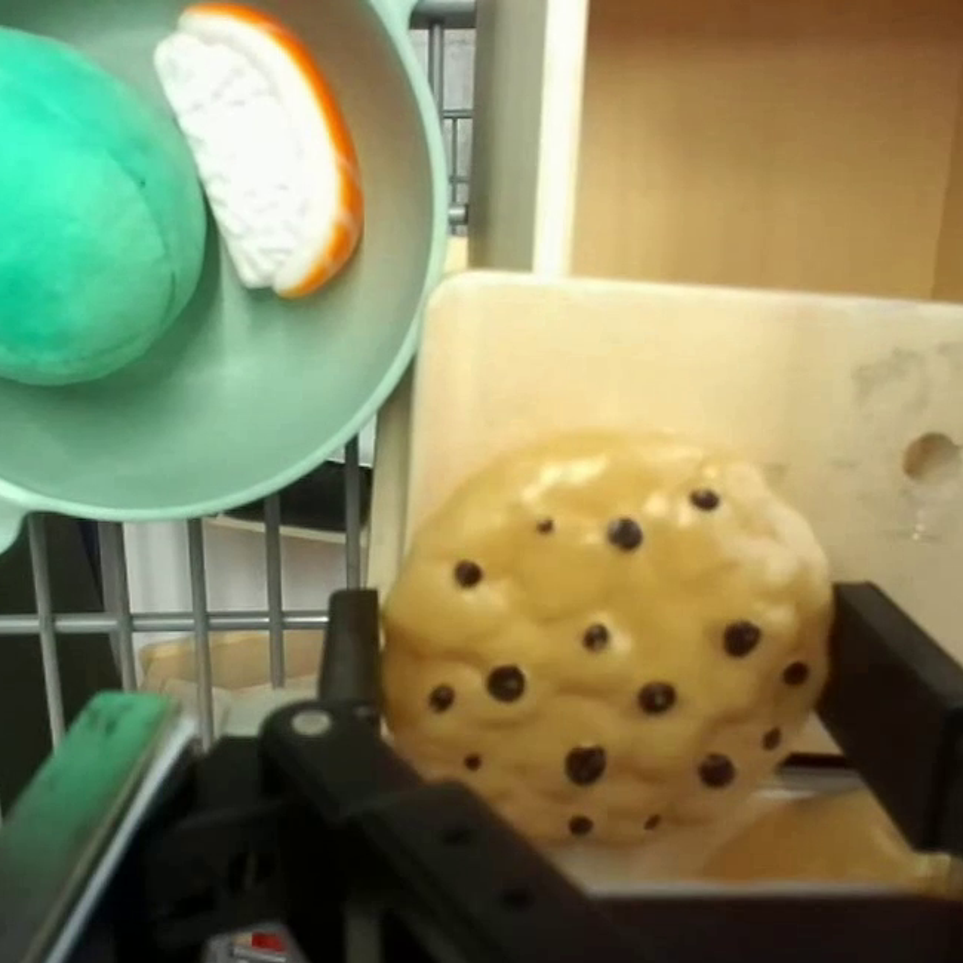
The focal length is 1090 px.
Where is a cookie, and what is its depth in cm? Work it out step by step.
Location: (612, 594)
Edges: (598, 842), (614, 432)
Size in pixels = √((614 − 598)² + (842 − 432)²) = 410 px
Real size ≈ 6.2 cm
Depth = focal length × real size / size in pixels = 1090 × 6.2 / 410 = 16.5 cm
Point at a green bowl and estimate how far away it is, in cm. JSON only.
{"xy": [177, 439], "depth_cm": 24.1}
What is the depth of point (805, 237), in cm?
24.1
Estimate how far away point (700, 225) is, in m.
0.240
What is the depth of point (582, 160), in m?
0.234
